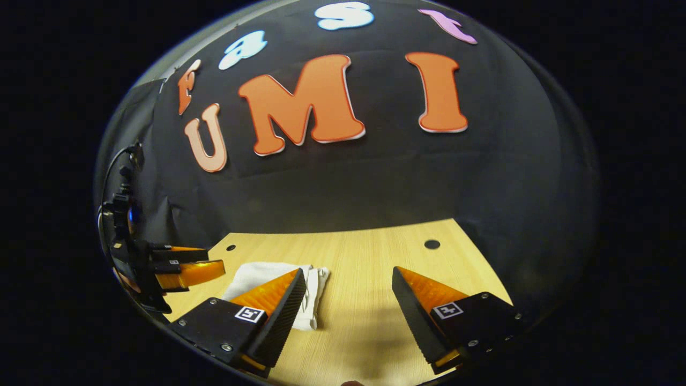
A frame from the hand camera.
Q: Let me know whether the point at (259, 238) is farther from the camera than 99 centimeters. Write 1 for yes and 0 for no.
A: 0
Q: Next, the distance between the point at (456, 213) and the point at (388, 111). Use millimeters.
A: ~484 millimeters
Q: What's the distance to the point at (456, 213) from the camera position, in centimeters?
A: ~55.9 centimeters
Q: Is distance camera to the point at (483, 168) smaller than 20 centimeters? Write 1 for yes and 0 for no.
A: 0
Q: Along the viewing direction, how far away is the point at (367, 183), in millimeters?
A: ~538 millimeters
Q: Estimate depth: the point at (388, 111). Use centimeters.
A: ~39.8 centimeters
